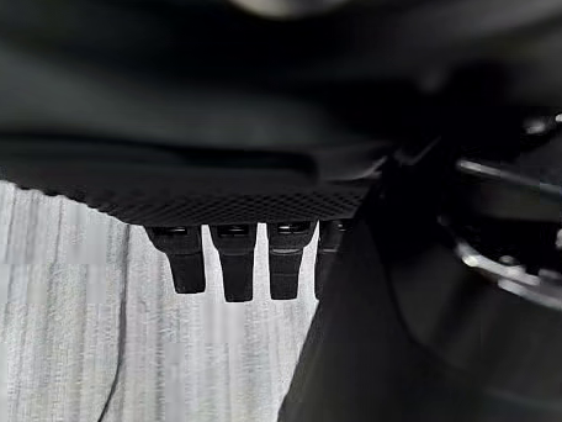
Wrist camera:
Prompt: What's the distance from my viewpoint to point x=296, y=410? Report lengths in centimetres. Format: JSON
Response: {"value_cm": 7.6}

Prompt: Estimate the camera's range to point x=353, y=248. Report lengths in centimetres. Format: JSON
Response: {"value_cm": 6.6}

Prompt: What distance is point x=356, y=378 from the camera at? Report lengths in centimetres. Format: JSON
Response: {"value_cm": 6.4}

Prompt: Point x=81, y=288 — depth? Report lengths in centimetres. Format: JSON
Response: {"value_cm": 57.4}

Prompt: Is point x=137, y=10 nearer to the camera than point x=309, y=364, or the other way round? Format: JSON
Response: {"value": "point x=137, y=10"}

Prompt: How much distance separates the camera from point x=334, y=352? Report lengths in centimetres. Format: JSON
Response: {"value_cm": 6.7}

